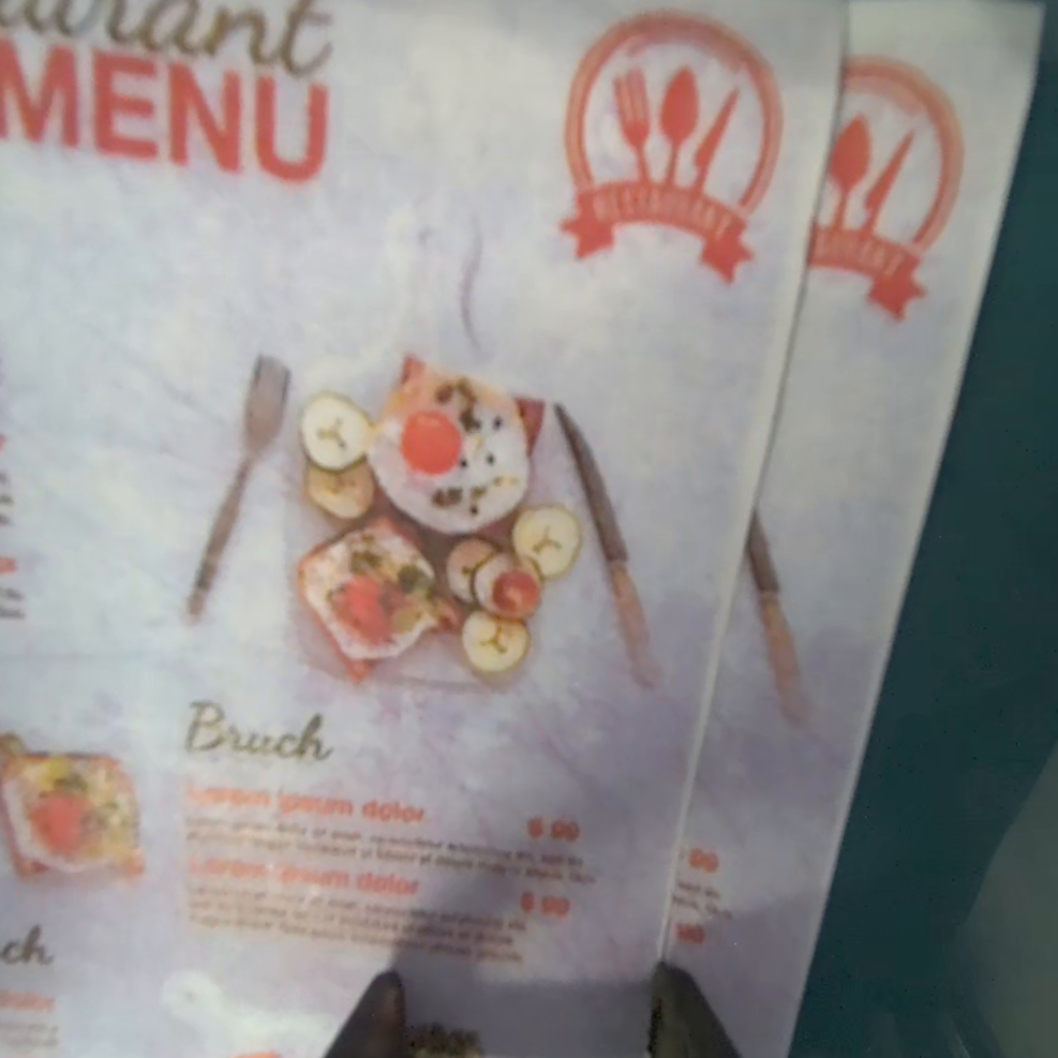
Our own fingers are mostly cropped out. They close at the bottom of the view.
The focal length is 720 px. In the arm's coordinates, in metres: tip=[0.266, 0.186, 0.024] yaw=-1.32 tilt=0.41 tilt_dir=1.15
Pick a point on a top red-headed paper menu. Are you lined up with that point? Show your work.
Top red-headed paper menu: pixel (158, 542)
Where the gripper would land: (528, 1020)
Gap right in the image ≈ -0.035 m
Gap up in the image ≈ 0.060 m
Image right, in the arm's axes = (cos(yaw), sin(yaw)) = (cos(-1.32), sin(-1.32)) = (0.248, -0.969)
Image up, in the arm's axes = (-sin(yaw), cos(yaw)) = (0.969, 0.248)
Move = gap right * image right + gap up * image up = -0.035 * (0.248, -0.969) + 0.060 * (0.969, 0.248) = (0.049, 0.049) m
Goal = tip + move = (0.266, 0.186) + (0.049, 0.049) = (0.315, 0.235) m
Length of the move = sqrt(0.049^2 + 0.049^2) = 0.069 m
Lined up (within 0.02 m)? 0.069 >= 0.02, so no
